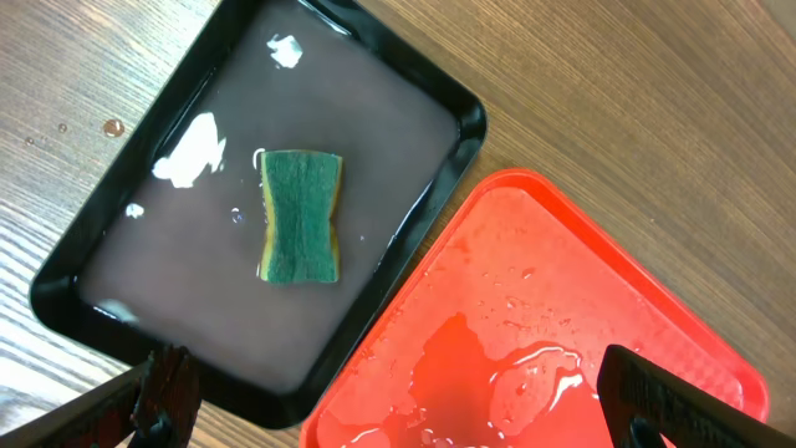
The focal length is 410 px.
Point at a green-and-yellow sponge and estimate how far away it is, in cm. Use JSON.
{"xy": [302, 173], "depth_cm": 27.0}
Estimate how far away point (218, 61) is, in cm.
27.5
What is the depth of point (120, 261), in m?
0.273
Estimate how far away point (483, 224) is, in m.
0.333
